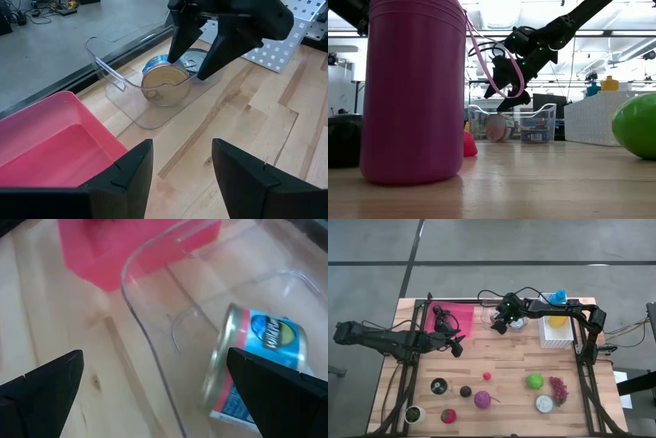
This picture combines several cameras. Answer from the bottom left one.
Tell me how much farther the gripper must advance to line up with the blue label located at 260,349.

0.5 centimeters

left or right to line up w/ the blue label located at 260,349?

Right

